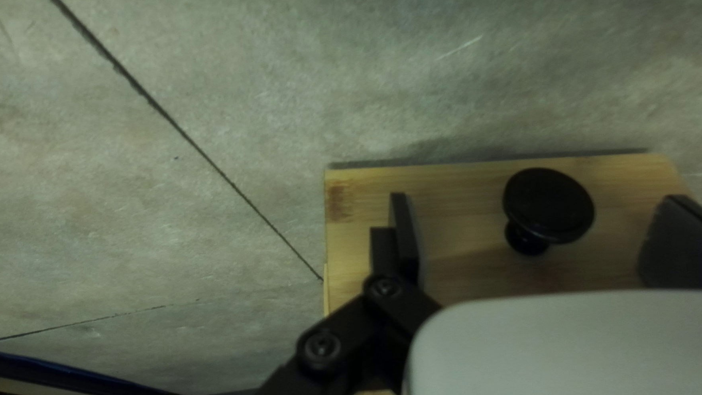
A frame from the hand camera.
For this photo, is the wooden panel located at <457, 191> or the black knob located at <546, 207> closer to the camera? black knob
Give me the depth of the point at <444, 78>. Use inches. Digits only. 6.2
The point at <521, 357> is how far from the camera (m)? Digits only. 0.070
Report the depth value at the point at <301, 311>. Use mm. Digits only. 350
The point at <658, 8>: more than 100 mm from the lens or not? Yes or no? yes
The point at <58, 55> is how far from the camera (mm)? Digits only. 138
